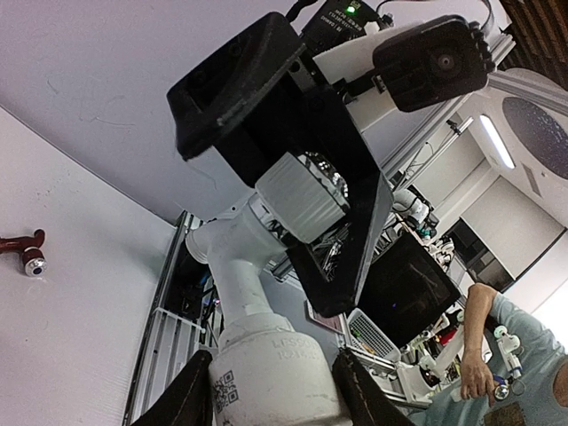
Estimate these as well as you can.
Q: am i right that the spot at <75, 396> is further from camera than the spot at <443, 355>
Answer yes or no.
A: no
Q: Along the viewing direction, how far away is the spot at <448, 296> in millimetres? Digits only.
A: 1408
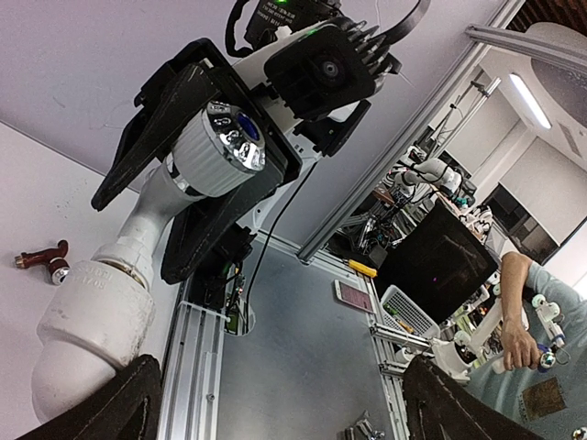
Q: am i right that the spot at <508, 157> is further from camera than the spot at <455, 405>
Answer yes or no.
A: yes
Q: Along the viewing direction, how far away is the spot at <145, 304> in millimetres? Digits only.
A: 96
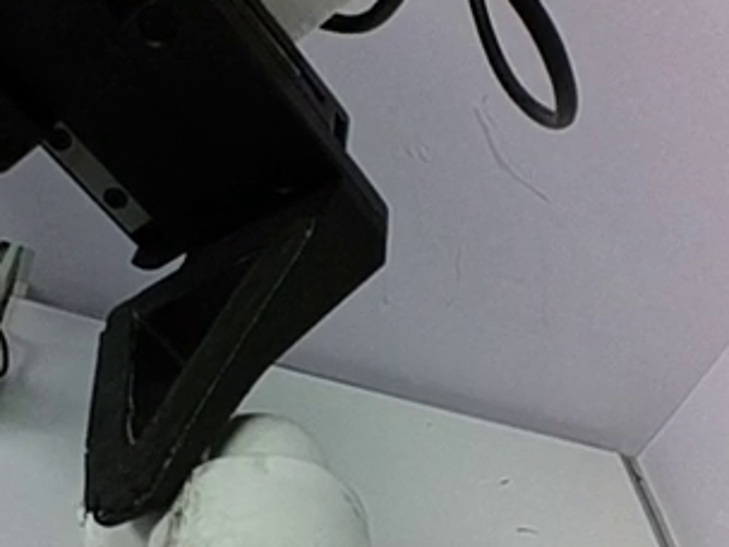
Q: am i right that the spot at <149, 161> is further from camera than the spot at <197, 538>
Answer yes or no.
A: yes
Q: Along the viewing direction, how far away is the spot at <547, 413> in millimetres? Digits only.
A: 928
